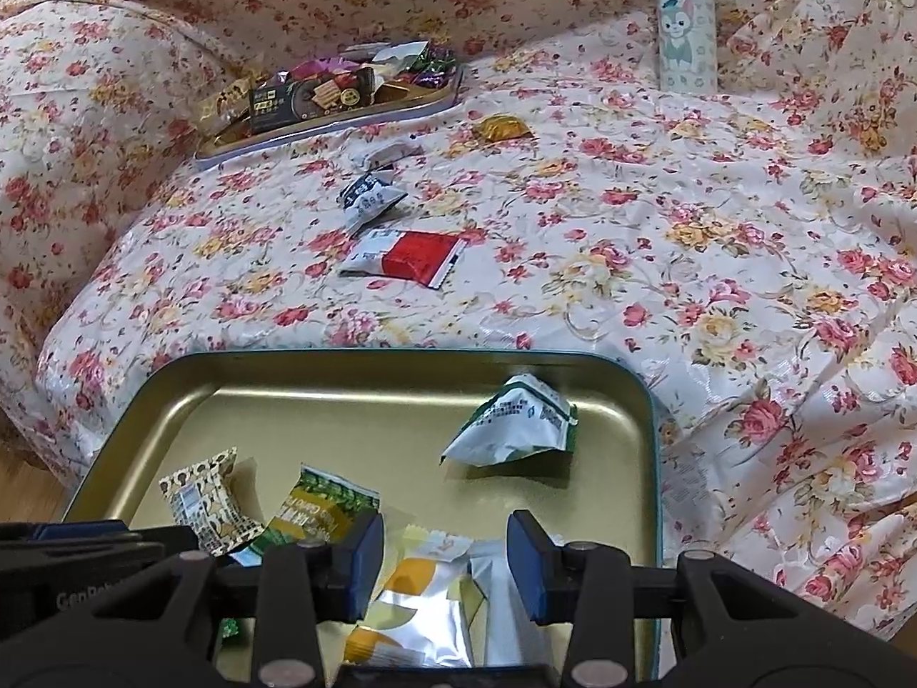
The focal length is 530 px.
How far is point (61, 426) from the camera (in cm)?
39.4
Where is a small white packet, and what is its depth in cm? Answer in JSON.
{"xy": [525, 421], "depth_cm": 24.4}
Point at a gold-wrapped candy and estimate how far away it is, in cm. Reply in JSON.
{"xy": [502, 127], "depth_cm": 43.4}
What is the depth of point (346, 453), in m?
0.292
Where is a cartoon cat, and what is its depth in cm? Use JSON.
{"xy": [676, 18], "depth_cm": 41.8}
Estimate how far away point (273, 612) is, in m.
0.069
